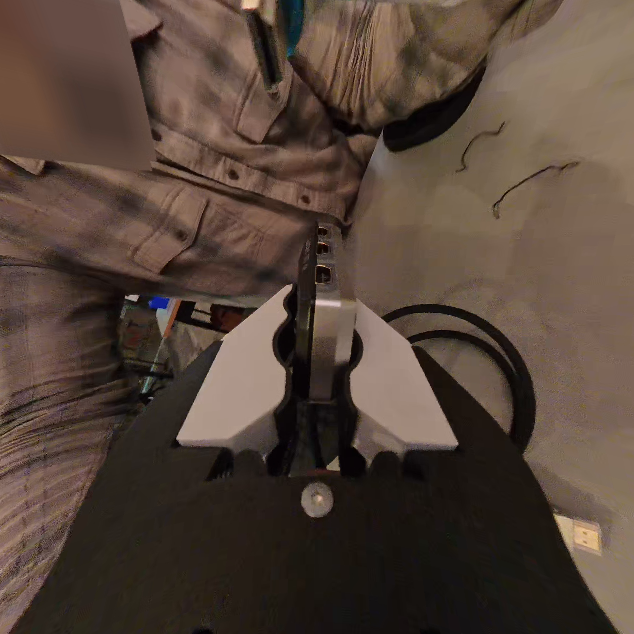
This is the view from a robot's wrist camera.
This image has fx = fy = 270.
Query: Tell me how far into the scene pixel (326,622) sits, measured from the camera.
Result: About 1.5 in
Query: What's the straight distance from pixel (460,158) over to pixel (256,280)?
Result: About 11.3 in
Query: depth from camera for pixel (256,280)
Result: About 15.0 in
